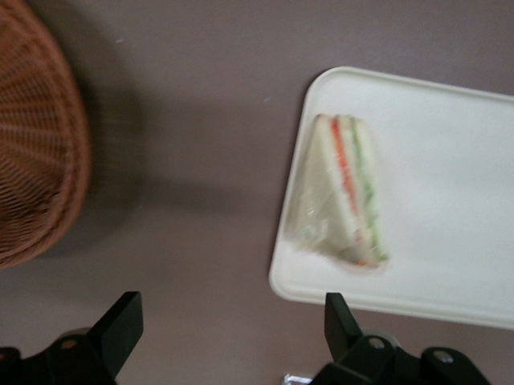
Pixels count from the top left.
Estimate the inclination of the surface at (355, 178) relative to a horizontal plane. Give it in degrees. 53°
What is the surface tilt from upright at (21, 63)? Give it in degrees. 88°
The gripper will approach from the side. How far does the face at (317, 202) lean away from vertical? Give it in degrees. 16°
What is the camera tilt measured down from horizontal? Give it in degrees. 70°
